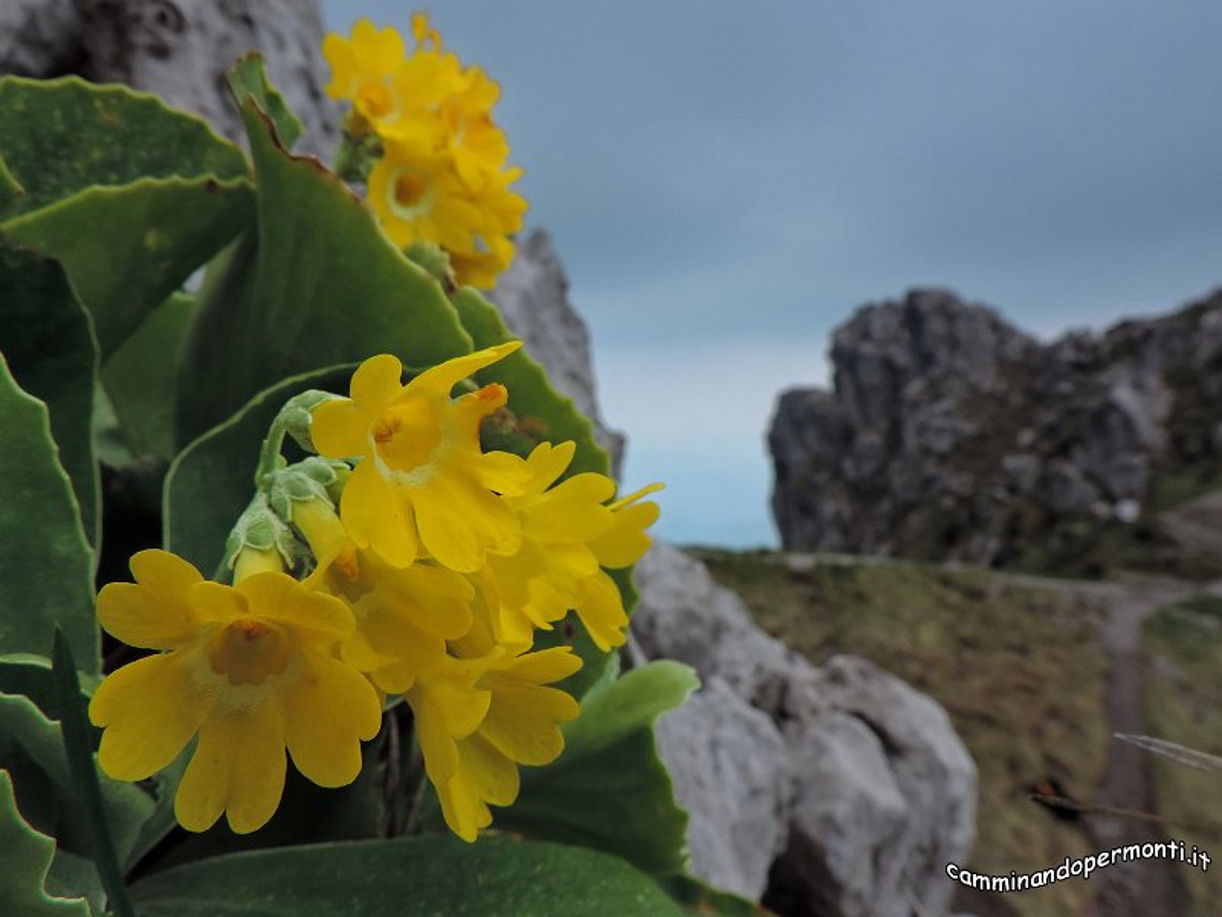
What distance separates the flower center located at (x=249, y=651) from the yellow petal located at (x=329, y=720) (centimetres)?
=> 0.8 cm
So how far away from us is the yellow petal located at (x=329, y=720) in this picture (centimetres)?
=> 9.9 cm
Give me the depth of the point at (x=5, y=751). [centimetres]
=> 13.0 cm
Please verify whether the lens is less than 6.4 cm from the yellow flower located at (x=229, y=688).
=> No
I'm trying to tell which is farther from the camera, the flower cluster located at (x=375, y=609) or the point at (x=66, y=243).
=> The point at (x=66, y=243)
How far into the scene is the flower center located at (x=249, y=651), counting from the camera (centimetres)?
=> 10.0 cm
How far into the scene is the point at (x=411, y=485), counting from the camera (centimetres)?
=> 10.0 cm
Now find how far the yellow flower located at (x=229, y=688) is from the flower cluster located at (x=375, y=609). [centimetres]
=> 1.3 cm
